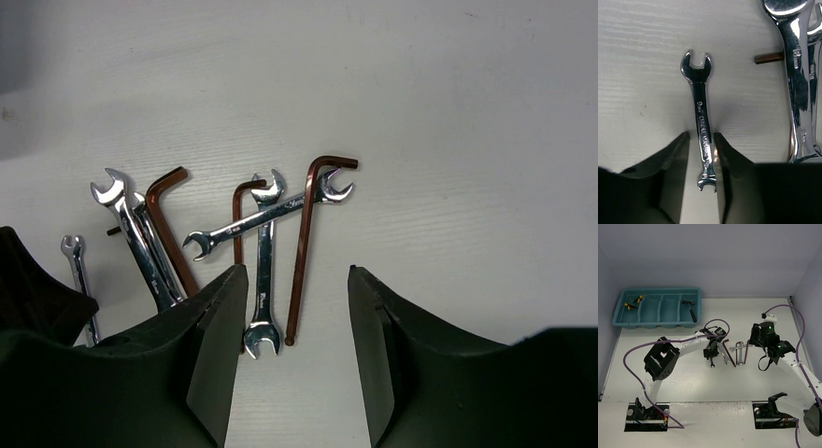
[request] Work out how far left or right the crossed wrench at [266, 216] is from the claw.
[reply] That's 1.0 inches left.
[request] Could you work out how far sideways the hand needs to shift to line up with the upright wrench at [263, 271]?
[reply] 1.1 inches left to line up with the upright wrench at [263, 271].
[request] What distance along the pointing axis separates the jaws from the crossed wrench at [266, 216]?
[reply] About 4.8 inches along the axis.
